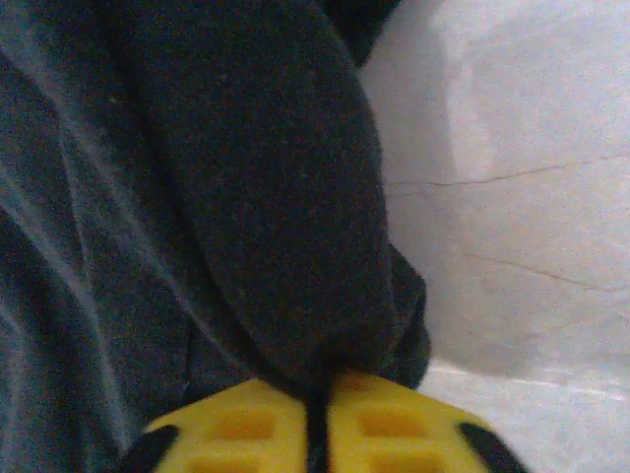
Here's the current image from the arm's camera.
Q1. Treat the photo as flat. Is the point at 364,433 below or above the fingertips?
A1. The point at 364,433 appears below the fingertips in the photo.

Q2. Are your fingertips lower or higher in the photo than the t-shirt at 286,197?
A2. In the photo, the fingertips appear lower than the t-shirt at 286,197.

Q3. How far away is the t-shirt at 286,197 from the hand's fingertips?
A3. I estimate 1.9 inches.

